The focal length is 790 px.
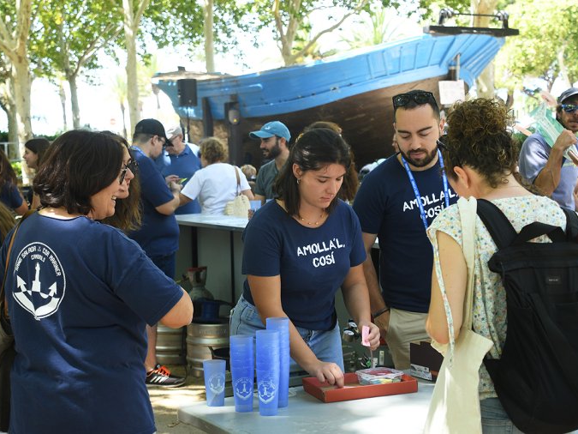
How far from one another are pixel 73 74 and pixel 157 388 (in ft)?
114

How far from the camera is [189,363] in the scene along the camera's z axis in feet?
22.4

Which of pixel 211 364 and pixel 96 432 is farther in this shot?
pixel 211 364

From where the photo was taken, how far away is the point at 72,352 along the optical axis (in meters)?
2.30

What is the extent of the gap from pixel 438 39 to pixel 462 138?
18569mm

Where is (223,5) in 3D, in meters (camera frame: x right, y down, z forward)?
(-2.49, -8.06, 30.11)

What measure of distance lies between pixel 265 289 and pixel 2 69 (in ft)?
126

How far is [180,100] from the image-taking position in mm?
15928

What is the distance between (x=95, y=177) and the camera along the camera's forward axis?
236 centimetres

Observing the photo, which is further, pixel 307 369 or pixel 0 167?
pixel 0 167

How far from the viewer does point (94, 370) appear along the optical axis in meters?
2.32

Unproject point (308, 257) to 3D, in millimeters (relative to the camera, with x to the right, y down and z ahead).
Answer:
(80, 166, 3218)

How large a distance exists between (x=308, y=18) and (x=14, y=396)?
32.6 m

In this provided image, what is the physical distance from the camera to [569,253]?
2128 millimetres

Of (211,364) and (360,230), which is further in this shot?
(360,230)

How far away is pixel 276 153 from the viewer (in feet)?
23.7

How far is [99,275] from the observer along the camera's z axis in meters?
2.27

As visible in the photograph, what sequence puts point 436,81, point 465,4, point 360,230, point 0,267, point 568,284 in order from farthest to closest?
1. point 465,4
2. point 436,81
3. point 360,230
4. point 0,267
5. point 568,284

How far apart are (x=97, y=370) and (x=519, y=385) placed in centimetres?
120

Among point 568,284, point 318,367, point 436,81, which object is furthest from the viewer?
point 436,81

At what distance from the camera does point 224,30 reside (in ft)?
125

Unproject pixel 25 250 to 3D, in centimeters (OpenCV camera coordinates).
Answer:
(-78, 10, 232)

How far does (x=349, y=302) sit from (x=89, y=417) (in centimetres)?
149
